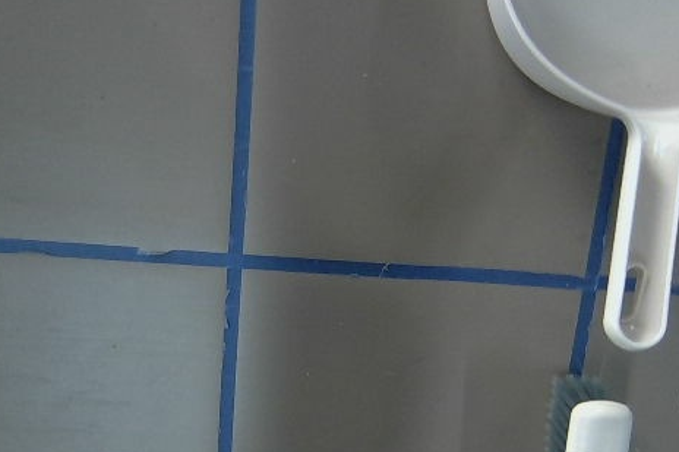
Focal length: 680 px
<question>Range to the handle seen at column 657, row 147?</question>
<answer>14.7 inches</answer>
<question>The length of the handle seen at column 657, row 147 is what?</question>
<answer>5.0 inches</answer>
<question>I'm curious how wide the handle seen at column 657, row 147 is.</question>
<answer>1.3 inches</answer>
